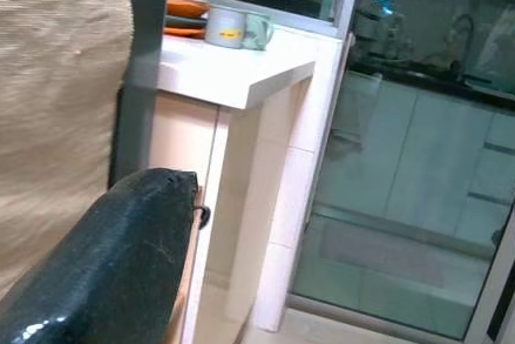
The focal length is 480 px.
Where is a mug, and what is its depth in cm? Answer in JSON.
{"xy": [224, 31], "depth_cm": 93.3}
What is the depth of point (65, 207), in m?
0.38
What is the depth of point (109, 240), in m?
0.07
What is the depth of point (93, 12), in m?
0.35
